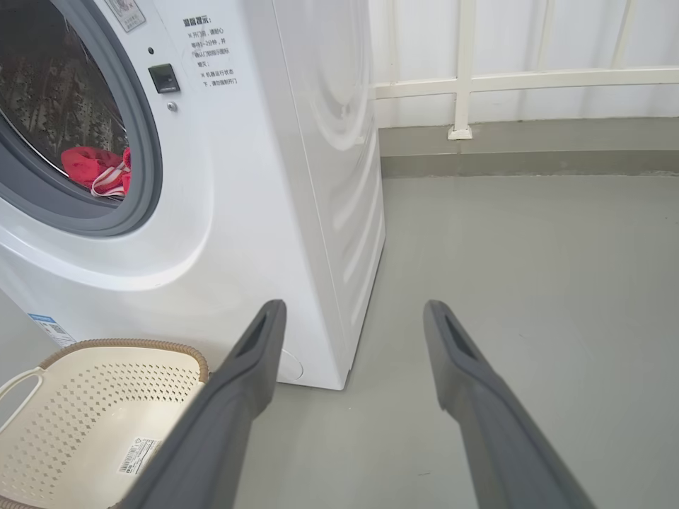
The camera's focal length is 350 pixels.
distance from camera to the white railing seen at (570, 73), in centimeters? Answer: 87.7 centimeters
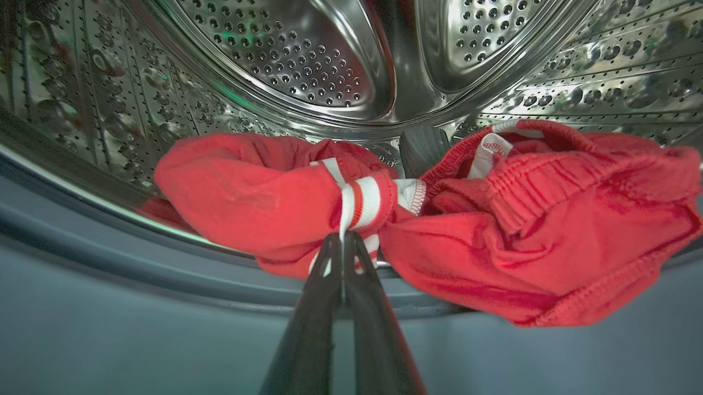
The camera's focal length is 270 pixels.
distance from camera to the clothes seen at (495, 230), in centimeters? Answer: 7.6 centimeters
